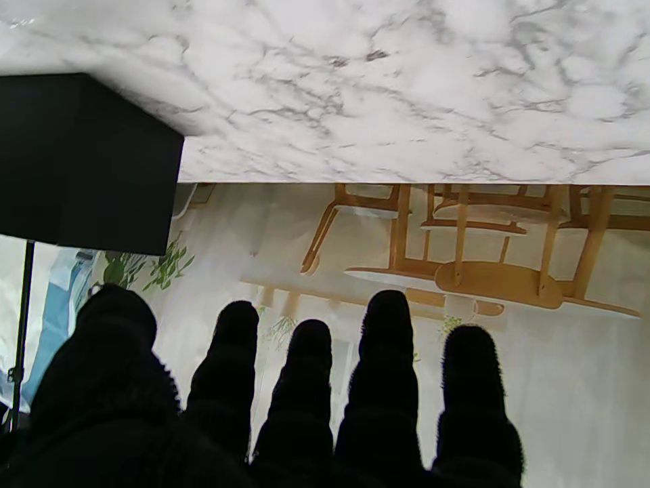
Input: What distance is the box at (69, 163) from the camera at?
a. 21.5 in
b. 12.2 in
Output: b. 12.2 in
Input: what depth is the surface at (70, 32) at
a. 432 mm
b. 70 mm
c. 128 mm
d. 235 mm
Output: d. 235 mm
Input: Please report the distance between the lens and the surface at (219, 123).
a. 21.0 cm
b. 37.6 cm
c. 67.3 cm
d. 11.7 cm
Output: b. 37.6 cm
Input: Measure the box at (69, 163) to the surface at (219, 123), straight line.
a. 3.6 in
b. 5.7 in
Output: b. 5.7 in
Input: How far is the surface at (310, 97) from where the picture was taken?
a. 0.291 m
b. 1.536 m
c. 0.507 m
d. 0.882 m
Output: a. 0.291 m
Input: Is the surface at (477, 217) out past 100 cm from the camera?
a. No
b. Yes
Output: a. No
